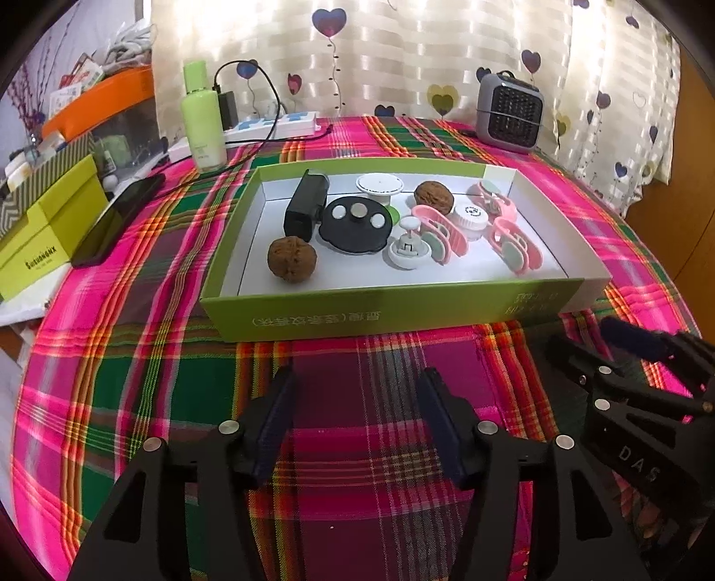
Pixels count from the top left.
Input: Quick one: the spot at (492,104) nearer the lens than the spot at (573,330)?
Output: no
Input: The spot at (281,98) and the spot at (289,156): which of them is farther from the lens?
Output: the spot at (281,98)
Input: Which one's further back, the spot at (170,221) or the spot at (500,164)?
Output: the spot at (500,164)
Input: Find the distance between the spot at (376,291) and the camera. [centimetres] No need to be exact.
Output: around 11 centimetres
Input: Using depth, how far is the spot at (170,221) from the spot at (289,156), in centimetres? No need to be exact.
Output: around 16 centimetres
